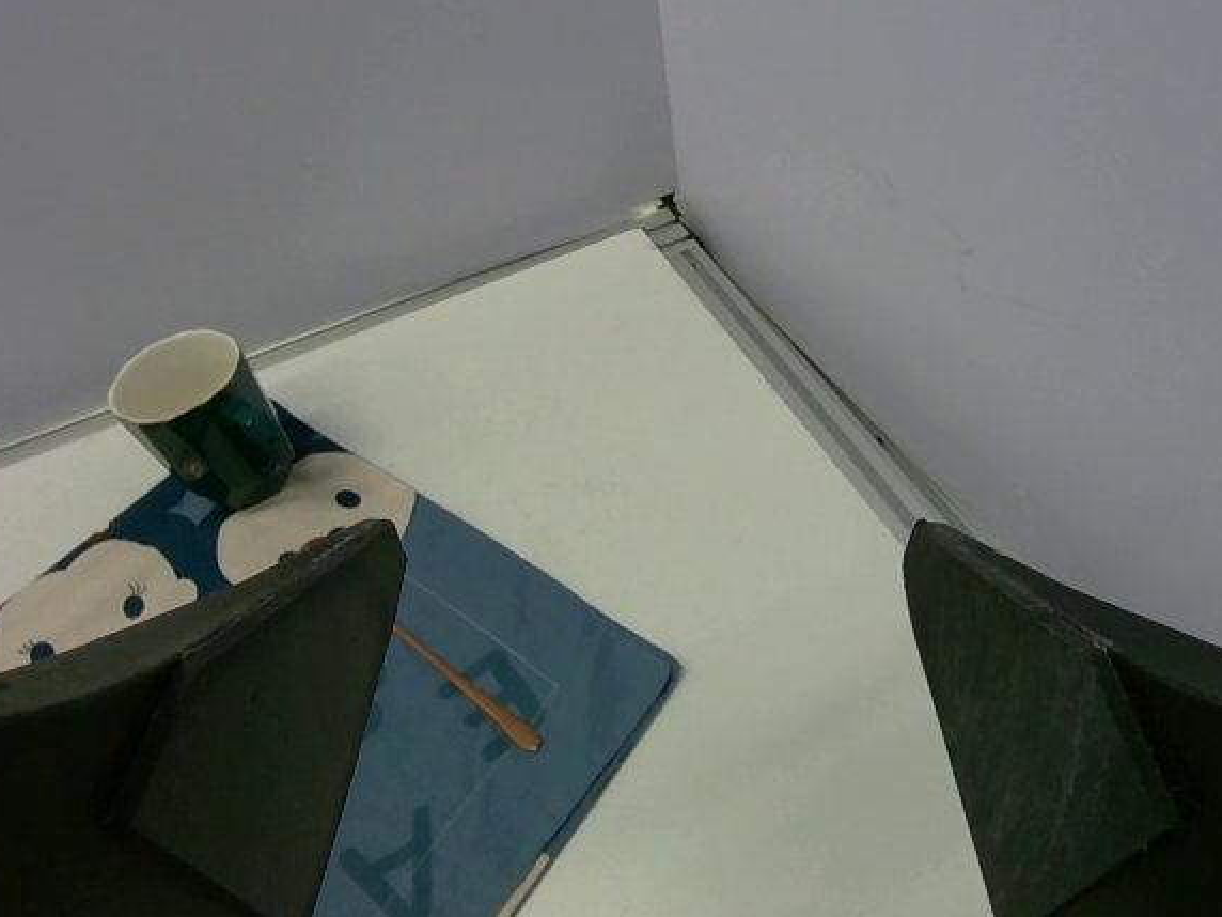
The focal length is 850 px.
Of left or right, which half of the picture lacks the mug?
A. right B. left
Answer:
A.
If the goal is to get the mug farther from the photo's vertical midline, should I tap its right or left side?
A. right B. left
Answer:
A.
